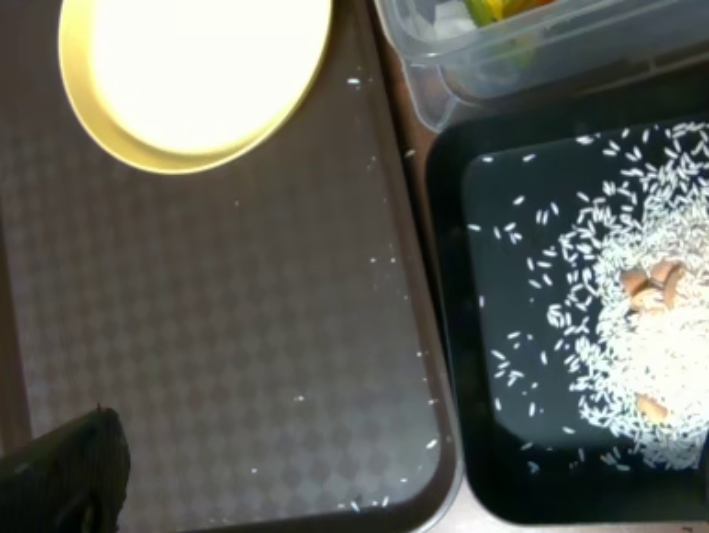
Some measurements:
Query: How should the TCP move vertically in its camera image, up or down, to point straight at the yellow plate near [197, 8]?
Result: up
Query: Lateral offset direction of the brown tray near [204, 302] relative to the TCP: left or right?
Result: left
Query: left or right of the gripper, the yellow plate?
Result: left
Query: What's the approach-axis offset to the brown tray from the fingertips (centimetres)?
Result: 23.9
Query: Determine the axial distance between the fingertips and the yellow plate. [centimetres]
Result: 32.1
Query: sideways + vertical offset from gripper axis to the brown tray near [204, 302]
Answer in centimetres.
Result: left by 12.3, down by 10.8
